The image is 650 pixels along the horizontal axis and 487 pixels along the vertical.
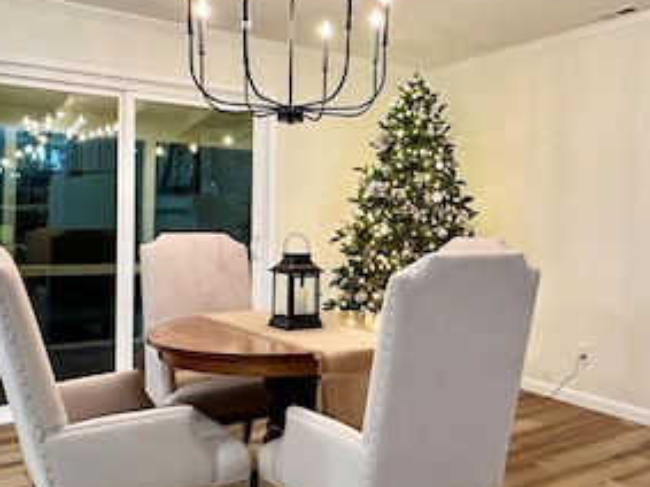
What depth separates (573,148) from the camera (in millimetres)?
4173

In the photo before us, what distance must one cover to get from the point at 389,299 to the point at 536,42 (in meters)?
3.42

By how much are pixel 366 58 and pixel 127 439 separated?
3681 mm

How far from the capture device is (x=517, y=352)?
6.20 feet

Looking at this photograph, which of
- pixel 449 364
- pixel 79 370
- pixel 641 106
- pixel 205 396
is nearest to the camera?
pixel 449 364

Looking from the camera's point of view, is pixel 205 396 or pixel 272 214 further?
pixel 272 214

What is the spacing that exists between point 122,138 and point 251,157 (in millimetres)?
898

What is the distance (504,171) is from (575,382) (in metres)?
1.62

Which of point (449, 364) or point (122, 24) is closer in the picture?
point (449, 364)

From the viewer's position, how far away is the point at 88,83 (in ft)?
14.2

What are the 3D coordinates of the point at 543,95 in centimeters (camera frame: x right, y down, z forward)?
(156, -105, 439)

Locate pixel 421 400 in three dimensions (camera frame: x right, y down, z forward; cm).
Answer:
(27, 42, 173)

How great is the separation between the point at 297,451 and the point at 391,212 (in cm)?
264

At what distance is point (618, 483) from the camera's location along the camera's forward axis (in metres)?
2.88

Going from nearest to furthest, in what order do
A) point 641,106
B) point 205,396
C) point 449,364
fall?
point 449,364 < point 205,396 < point 641,106

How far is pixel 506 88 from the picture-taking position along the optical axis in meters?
4.70

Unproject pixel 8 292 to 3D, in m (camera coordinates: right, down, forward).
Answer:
(-0.82, 0.13, 1.93)

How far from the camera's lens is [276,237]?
4.91 m

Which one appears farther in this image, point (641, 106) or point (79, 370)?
point (79, 370)

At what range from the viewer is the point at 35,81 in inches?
165

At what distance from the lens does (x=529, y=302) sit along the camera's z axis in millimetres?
1850

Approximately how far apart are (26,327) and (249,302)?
1.66 meters

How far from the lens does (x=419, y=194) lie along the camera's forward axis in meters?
4.42
